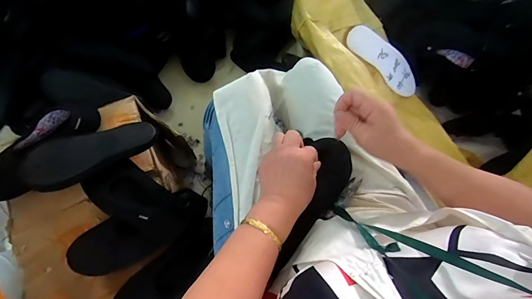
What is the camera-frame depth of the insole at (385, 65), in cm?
99.2
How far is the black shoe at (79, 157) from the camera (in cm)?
64.4
